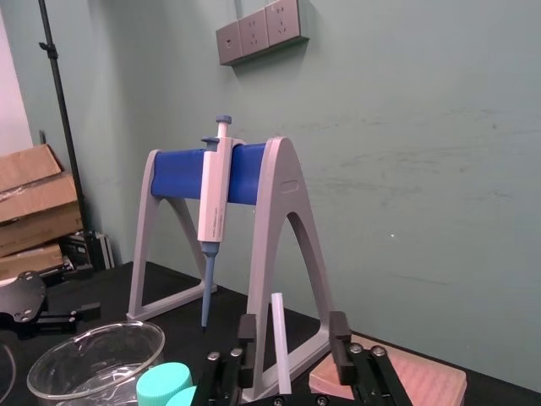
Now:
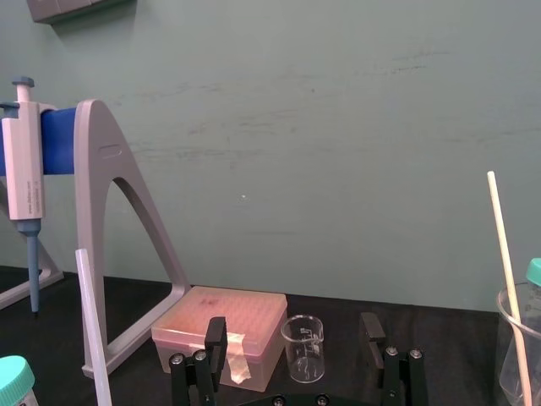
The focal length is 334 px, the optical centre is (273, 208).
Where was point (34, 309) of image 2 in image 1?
[203, 324]
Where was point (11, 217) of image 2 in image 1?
[199, 238]
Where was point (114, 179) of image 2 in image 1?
[288, 214]
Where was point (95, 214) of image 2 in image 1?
[270, 246]
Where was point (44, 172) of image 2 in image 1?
[228, 200]
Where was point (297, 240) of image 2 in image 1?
[453, 294]
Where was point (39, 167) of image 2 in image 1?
[225, 196]
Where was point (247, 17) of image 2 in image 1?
[422, 49]
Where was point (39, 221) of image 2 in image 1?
[218, 244]
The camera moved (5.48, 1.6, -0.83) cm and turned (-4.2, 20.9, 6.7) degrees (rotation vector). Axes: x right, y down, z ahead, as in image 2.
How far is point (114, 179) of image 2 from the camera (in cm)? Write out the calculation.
Match in image 1: (288, 214)
Lens distortion: small
With the camera's turn undone = (288, 214) rotated by (4.2, -20.9, -6.7) degrees = (162, 195)
Parallax in x = 162 - 114 = 48 px
Pixels from centre = 162 - 273 = -111 px
Depth = (focal length * move right - pixels from centre * move ahead) / parallax = (334 * 5.48 - (-111) * (-0.83)) / 48 = (1830.32 - 92.13) / 48 = 1738.19 / 48 = 36.2 cm
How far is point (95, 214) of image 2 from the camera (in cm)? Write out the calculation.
Match in image 1: (270, 246)
Lens distortion: small
With the camera's turn undone = (270, 246) rotated by (4.2, -20.9, -6.7) degrees = (146, 231)
Parallax in x = 146 - 95 = 51 px
Pixels from centre = 146 - 273 = -127 px
Depth = (focal length * move right - pixels from centre * move ahead) / parallax = (334 * 5.48 - (-127) * (-0.83)) / 51 = (1830.32 - 105.41) / 51 = 1724.91 / 51 = 33.8 cm
